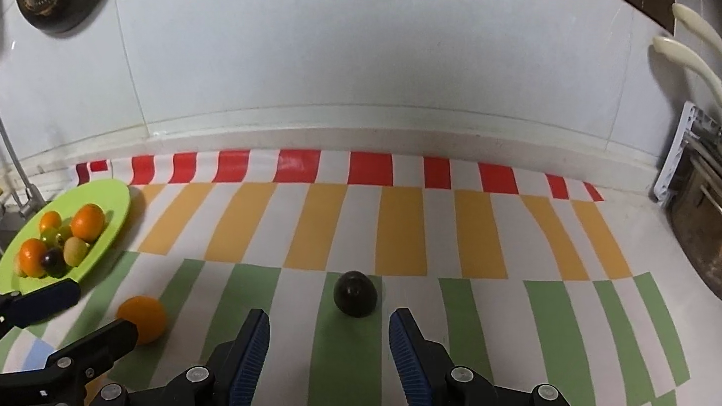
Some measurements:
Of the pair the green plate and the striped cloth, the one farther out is the green plate.
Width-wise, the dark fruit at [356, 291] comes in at 28 millimetres.
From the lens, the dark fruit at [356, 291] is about 173 millimetres away.
